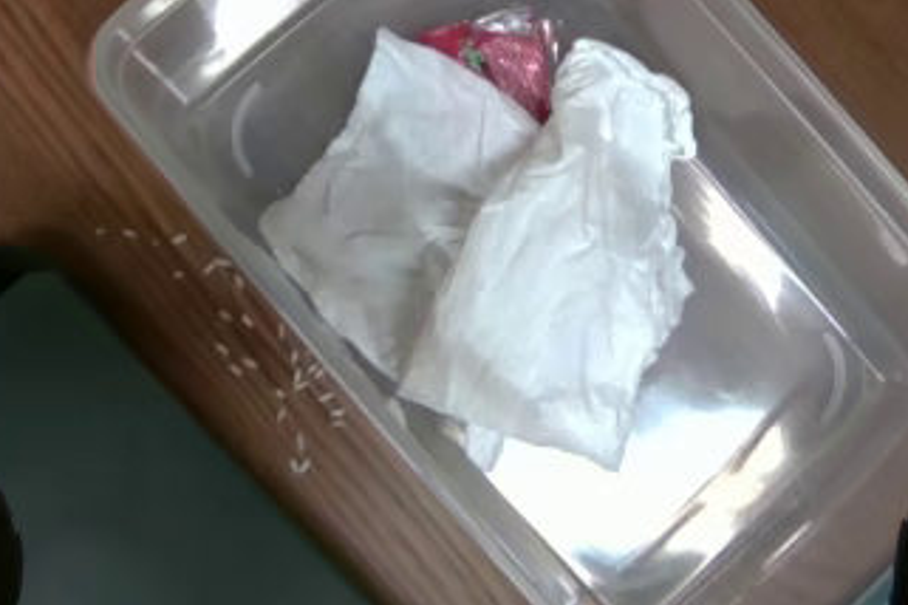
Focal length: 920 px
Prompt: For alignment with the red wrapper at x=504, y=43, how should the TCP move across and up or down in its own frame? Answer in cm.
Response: Shift 1.7 cm to the right and 3.4 cm down.

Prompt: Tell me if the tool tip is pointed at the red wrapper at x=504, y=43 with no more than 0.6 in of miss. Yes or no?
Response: No

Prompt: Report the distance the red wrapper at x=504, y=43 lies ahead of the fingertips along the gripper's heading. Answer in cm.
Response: 30.9 cm ahead.

